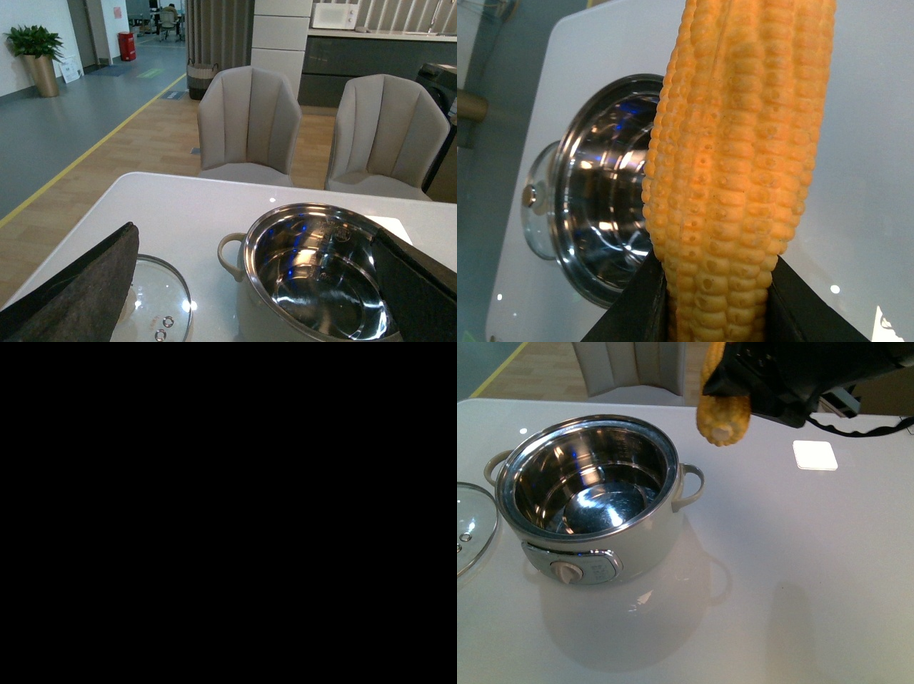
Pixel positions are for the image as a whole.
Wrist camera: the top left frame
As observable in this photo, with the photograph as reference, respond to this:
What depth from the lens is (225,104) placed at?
4.488ft

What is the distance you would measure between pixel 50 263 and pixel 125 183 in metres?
0.29

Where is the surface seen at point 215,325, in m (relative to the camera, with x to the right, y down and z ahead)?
(-0.018, 0.231, 0.438)

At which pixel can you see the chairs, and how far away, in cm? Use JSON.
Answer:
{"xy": [248, 121], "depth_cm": 141.8}

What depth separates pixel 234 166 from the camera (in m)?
1.47

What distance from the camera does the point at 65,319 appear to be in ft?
0.20

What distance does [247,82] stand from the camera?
133.0cm

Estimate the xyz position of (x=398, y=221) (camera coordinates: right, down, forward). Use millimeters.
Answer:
(410, 110, 679)

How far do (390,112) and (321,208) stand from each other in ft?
3.42

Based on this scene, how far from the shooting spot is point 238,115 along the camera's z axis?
139.6 centimetres

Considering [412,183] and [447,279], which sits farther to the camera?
[412,183]

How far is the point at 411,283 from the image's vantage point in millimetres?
80

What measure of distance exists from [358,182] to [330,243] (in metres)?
1.02

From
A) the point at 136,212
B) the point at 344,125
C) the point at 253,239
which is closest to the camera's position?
the point at 253,239

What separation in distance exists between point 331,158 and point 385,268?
132.6 cm

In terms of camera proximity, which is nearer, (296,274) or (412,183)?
(296,274)

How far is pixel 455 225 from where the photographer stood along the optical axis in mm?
670

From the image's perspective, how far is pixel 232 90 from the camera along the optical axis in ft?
4.39
